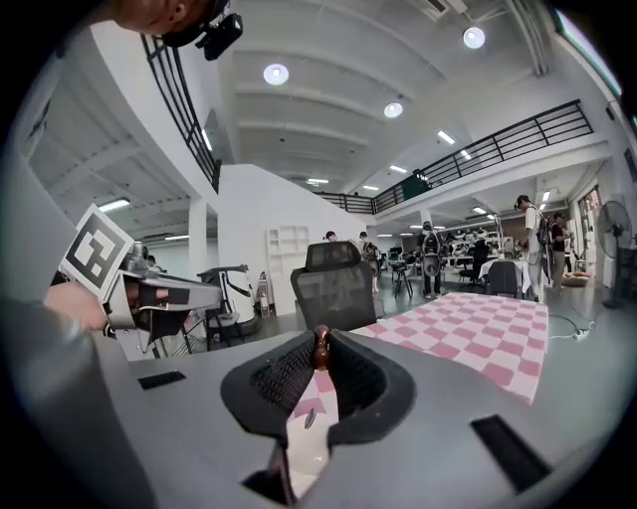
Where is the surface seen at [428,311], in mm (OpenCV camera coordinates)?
(614, 328, 749)

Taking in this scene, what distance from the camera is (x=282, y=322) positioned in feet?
9.90

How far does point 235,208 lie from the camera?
3.65 metres

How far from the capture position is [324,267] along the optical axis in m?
1.00

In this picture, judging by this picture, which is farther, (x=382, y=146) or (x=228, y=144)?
(x=382, y=146)

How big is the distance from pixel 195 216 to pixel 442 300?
4.03 metres

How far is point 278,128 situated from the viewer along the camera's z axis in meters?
5.30

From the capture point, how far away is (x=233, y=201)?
3.63 m

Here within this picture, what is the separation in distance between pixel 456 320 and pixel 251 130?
27.036 feet

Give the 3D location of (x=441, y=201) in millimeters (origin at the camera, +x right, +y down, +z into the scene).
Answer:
(4066, -1872, 4263)

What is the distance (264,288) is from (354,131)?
7726 mm

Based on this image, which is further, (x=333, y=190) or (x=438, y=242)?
(x=333, y=190)

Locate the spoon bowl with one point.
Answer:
(311, 419)

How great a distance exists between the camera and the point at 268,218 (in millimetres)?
3924

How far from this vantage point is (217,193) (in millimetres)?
3488

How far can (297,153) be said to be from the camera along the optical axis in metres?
7.06

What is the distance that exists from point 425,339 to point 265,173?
4877mm

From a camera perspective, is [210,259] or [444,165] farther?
[210,259]
